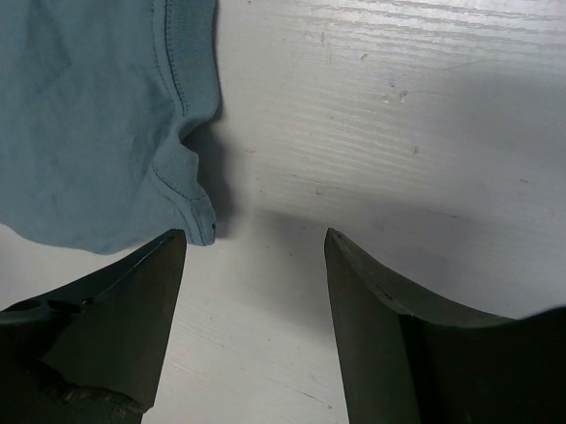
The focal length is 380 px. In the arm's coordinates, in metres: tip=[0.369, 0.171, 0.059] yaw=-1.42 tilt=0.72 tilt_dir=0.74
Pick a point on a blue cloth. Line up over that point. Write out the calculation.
Blue cloth: pixel (88, 70)
Where the gripper would land: (298, 206)
Error right in the picture ≈ -0.106 m
Error up in the picture ≈ 0.065 m
Picture right, in the arm's axes = (cos(yaw), sin(yaw)) = (cos(-1.42), sin(-1.42)) = (0.150, -0.989)
Picture up, in the arm's axes = (-sin(yaw), cos(yaw)) = (0.989, 0.150)
Move = error right * picture right + error up * picture up = -0.106 * (0.150, -0.989) + 0.065 * (0.989, 0.150) = (0.048, 0.115) m
New position = tip + move = (0.369, 0.171) + (0.048, 0.115) = (0.417, 0.286) m
Length of the move = sqrt(0.048^2 + 0.115^2) = 0.125 m
Already lined up (within 0.02 m)? 0.125 >= 0.02, so no
